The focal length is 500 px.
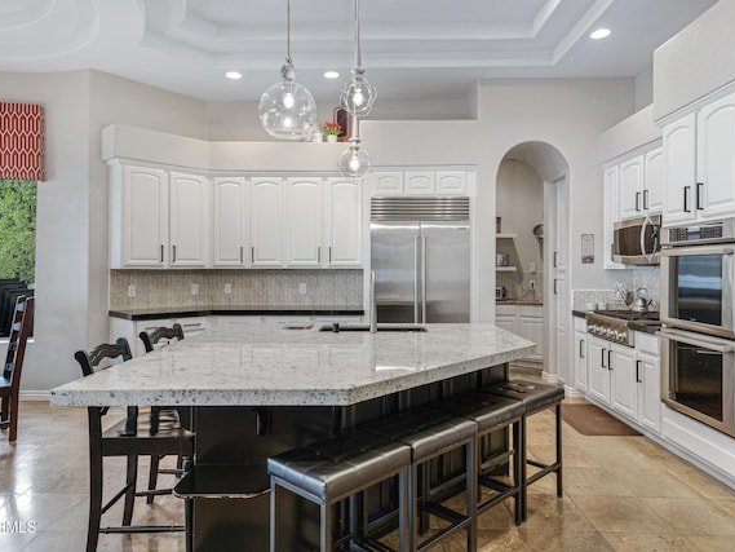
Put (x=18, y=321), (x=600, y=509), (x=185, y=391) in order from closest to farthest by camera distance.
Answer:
1. (x=185, y=391)
2. (x=600, y=509)
3. (x=18, y=321)

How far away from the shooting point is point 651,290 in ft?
15.5

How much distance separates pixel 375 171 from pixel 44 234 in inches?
132

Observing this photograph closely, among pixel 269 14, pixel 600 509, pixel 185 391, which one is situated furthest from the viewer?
pixel 269 14

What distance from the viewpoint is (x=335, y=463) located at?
1.71 m

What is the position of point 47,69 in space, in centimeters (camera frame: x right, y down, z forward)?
(-313, -202, 481)

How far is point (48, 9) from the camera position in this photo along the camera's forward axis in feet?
13.0

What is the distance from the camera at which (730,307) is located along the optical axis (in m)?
2.84

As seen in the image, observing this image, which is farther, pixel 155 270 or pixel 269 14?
pixel 155 270

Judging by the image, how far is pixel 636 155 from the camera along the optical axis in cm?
447

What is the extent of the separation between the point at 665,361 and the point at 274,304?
389 cm

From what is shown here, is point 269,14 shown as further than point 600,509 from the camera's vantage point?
Yes

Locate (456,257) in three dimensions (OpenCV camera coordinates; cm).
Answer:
(91, -18, 512)

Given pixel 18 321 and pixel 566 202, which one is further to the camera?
pixel 566 202

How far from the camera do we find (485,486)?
2750mm

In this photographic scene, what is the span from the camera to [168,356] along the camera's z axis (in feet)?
7.29

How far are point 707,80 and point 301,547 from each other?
340 cm

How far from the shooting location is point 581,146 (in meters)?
5.18

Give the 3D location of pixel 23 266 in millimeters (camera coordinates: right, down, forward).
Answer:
(-3528, -93, 5045)

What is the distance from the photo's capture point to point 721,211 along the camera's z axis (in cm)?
297

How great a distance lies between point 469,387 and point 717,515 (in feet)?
4.76

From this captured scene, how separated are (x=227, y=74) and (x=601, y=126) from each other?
12.7 ft

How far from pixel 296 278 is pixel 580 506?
382 cm
